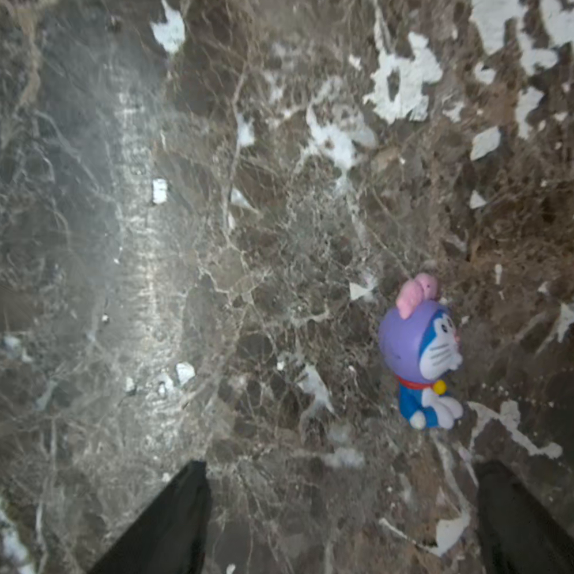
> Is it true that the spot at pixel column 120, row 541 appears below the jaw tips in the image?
Yes
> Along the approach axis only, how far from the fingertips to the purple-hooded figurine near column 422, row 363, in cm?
4.1 cm
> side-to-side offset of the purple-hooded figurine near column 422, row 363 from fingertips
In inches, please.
Right by 1.1 in
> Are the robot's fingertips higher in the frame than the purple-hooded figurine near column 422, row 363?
No
